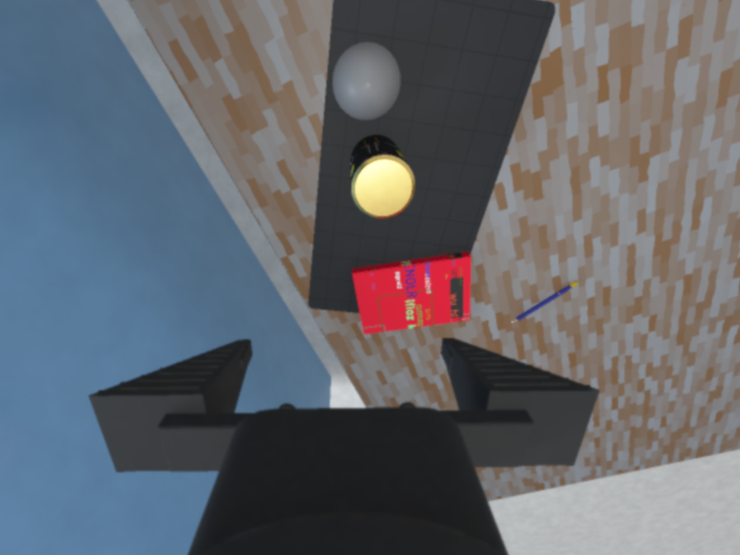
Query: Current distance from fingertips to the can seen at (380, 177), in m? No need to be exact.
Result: 0.24 m
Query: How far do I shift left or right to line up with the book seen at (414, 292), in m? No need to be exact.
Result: 0.11 m right
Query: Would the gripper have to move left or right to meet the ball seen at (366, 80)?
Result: Right
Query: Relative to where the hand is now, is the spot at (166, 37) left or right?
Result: Left
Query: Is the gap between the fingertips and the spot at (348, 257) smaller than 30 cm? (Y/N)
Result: N
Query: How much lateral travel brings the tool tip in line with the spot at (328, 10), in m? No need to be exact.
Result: 0.02 m left
